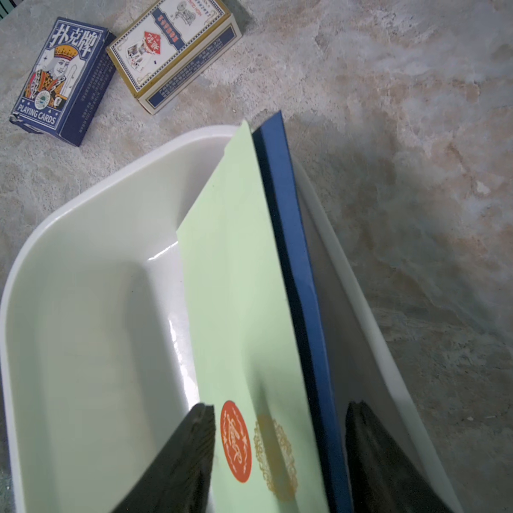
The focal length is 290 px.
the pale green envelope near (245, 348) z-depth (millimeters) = 116
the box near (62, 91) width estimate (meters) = 0.061
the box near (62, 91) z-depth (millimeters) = 223
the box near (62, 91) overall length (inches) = 3.5
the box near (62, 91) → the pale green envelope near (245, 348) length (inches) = 9.5
